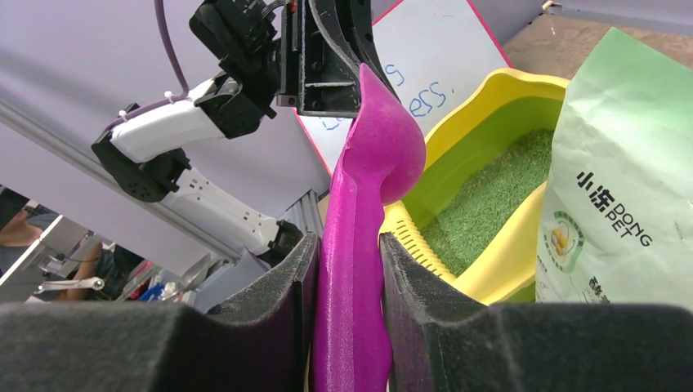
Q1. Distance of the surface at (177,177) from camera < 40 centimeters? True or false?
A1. false

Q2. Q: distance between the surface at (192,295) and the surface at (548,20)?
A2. 117.0 centimeters

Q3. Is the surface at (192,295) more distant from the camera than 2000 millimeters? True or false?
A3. false

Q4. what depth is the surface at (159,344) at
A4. 3.3 centimeters

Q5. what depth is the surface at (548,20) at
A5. 77.7 centimeters

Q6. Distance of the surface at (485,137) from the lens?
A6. 59.4 centimeters

